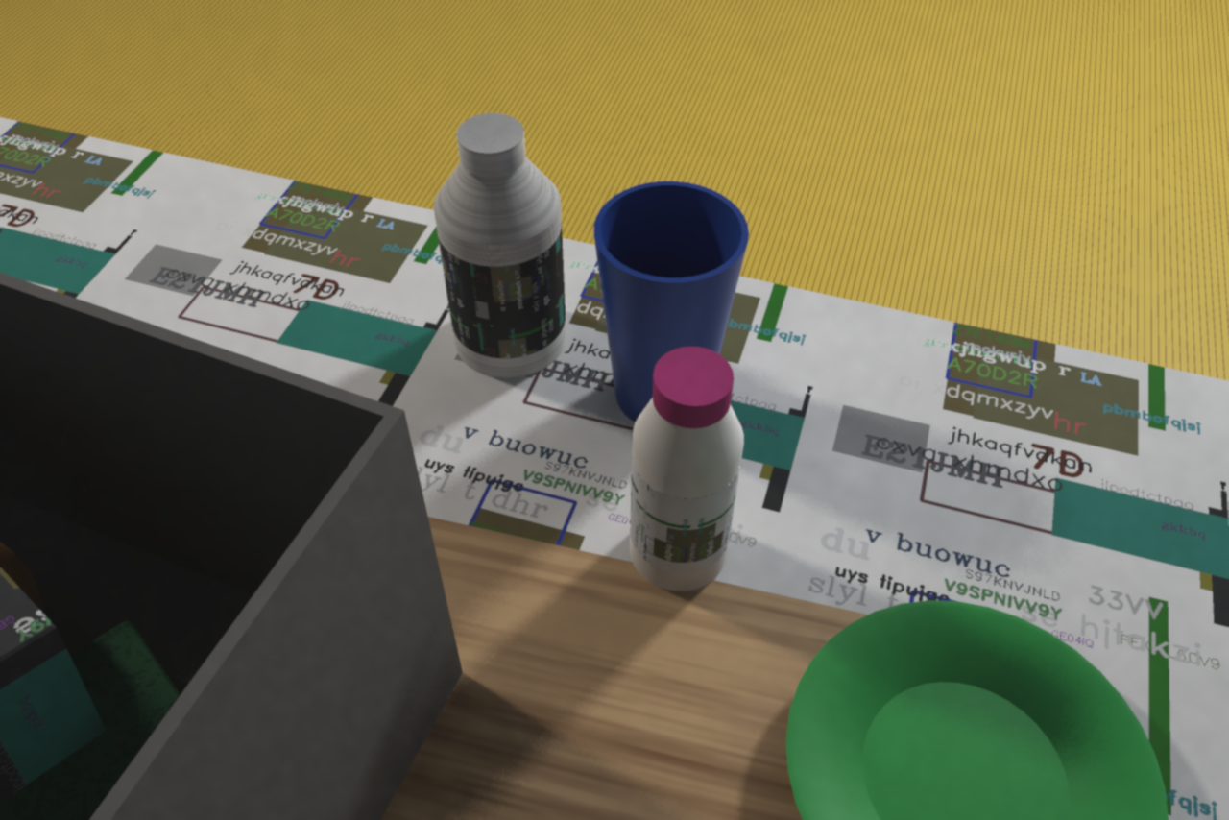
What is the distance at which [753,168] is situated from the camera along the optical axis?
1655 millimetres

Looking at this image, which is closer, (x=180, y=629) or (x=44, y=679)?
(x=44, y=679)

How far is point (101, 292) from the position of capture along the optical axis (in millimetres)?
604

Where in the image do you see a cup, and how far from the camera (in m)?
(658,305), 0.465 m

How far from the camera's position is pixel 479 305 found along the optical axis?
52.6 cm

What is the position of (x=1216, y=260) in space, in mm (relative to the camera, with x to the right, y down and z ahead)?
(846, -210, 1523)

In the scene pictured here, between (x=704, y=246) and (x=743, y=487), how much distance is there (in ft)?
0.381

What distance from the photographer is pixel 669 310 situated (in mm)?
467

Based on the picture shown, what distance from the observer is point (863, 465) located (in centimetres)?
52.8

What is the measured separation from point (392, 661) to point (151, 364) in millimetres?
129

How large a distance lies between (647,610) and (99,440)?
23.3 cm

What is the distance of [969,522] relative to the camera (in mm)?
506

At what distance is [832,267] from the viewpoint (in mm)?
1511

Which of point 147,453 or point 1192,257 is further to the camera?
point 1192,257

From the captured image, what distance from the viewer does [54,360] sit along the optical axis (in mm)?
385

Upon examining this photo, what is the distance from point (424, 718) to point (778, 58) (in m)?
1.638

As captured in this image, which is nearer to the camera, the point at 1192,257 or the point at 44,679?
the point at 44,679

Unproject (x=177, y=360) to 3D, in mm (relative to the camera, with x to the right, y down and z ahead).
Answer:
(-141, -16, 349)
